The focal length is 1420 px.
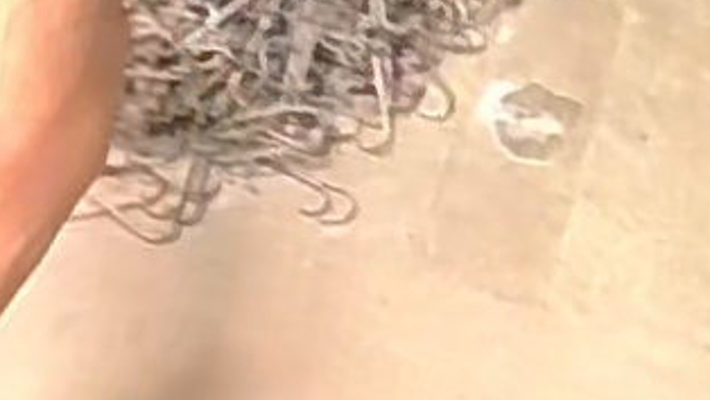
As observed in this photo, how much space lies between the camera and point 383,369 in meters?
0.46

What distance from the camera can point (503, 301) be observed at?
18.41 inches

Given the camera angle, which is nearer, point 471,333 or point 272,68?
point 471,333

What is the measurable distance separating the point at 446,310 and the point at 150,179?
0.12 metres

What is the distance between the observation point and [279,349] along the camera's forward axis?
472 mm

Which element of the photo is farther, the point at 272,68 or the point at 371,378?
the point at 272,68

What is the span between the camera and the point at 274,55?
51.8 cm

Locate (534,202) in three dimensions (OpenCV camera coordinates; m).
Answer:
(0.062, 0.001, 0.486)

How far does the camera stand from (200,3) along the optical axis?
526 millimetres

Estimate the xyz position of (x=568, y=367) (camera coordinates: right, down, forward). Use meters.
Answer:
(0.069, 0.054, 0.452)

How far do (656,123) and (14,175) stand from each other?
242mm

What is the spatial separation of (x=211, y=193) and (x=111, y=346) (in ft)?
0.21

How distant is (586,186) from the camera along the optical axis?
486 mm

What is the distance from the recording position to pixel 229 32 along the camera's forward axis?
1.707 feet

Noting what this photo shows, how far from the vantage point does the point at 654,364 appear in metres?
0.45

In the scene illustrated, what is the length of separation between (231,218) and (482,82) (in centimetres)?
10.3

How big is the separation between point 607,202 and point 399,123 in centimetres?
8.1

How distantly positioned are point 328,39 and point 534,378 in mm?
151

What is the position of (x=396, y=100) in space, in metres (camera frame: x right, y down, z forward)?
(0.015, -0.036, 0.512)

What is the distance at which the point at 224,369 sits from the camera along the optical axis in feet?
1.54
